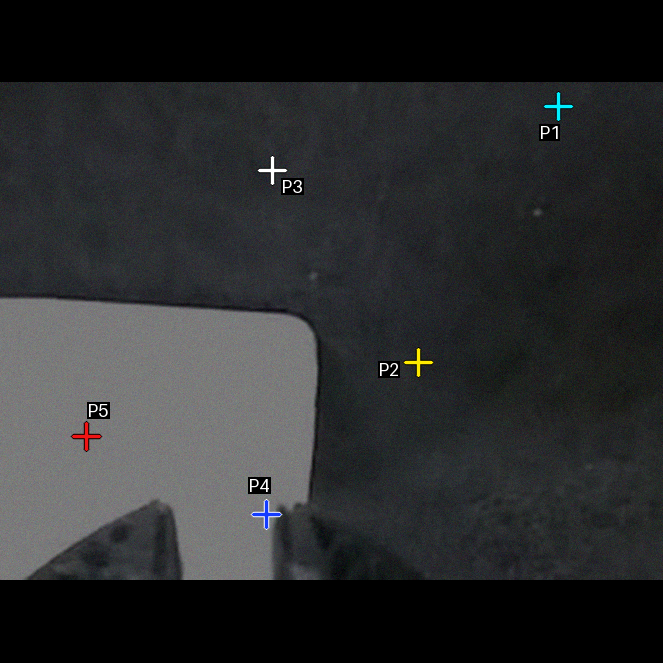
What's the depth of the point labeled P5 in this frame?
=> About 128 mm
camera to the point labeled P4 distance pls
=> About 130 mm
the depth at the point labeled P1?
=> About 114 mm
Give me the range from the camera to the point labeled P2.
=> About 133 mm
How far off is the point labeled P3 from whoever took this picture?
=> About 119 mm
